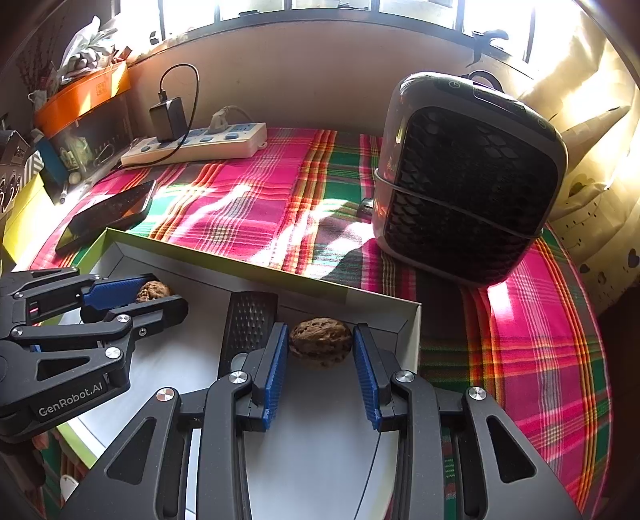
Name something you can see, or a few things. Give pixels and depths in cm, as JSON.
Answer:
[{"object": "grey heater", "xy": [468, 180], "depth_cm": 10.7}, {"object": "black textured block", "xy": [247, 324], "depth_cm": 11.9}]

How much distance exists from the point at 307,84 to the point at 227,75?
0.156m

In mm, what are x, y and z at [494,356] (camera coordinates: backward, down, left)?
(-129, 60, -120)

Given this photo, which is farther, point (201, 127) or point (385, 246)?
point (201, 127)

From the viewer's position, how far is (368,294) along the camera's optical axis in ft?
0.387

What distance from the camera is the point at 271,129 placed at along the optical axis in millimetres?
355

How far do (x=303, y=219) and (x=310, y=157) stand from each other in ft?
0.413

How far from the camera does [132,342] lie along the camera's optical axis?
8.9 centimetres

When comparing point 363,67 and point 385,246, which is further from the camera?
point 363,67

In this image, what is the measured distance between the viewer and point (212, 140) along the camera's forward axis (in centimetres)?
27.4

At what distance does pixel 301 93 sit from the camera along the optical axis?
0.340m

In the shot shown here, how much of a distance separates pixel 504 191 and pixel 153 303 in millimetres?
200

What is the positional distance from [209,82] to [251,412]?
1.684 ft

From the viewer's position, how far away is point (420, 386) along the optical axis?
72 millimetres

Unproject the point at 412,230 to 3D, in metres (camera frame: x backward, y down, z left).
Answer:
(-0.143, -0.023, -0.058)

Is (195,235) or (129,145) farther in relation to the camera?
(129,145)

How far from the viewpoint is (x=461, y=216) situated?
12.1cm

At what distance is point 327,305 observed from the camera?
0.431 feet
